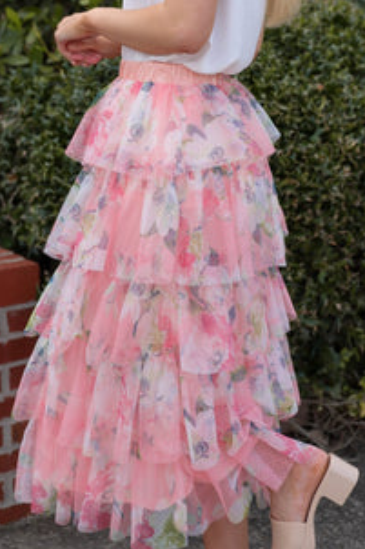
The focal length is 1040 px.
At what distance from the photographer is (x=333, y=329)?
122 inches

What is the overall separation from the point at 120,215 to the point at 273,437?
1.79 ft

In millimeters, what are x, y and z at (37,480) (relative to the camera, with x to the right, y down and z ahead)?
(-297, 418, 2172)

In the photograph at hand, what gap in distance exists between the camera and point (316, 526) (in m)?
2.73

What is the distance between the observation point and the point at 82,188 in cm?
211

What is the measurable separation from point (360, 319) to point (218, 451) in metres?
1.23

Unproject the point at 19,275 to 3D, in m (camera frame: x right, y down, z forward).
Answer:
(-0.42, 0.00, 2.66)

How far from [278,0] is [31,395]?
98 cm

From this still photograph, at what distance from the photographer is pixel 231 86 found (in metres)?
2.10

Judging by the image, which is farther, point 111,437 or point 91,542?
point 91,542

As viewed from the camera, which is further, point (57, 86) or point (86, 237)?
point (57, 86)

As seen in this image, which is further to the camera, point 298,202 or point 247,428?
point 298,202

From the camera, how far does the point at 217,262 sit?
2.00 meters

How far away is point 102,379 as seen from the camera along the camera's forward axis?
2.05 meters

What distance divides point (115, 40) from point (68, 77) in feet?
3.46

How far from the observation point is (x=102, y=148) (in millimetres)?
2019

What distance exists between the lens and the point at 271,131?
2211mm

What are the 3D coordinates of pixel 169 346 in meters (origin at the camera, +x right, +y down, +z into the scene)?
(-0.02, 0.14, 2.01)

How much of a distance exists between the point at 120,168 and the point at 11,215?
1132 mm

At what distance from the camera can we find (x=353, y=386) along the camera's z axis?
335 cm

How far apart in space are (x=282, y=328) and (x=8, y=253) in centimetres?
93
